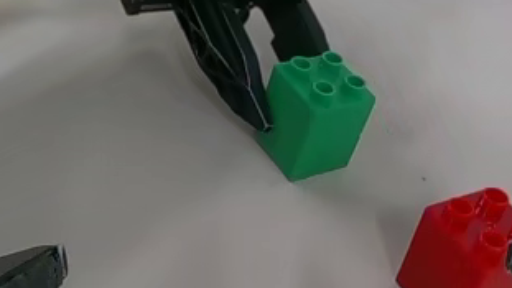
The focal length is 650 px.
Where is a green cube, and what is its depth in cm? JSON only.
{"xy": [320, 99], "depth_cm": 23.9}
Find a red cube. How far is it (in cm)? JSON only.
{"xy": [455, 278], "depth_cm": 20.2}
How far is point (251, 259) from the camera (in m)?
0.237
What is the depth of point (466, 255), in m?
0.195
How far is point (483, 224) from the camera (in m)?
0.203
